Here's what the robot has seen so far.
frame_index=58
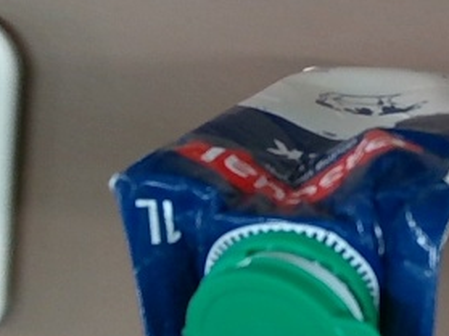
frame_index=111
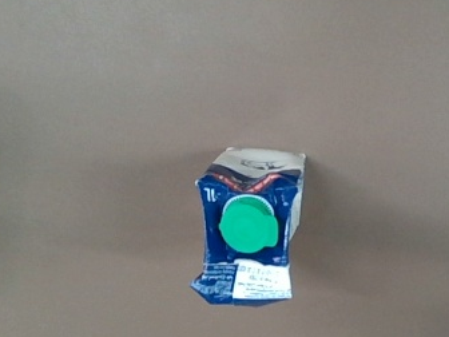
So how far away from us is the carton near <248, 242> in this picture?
About 0.291 m.
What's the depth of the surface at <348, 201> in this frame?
About 0.485 m.
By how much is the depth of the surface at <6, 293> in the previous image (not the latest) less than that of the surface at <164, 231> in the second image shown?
0.068 m.
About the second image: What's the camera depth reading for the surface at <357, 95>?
About 0.471 m.
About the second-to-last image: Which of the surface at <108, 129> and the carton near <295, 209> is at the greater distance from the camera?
The surface at <108, 129>.
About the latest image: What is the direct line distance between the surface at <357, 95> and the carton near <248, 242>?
About 0.237 m.
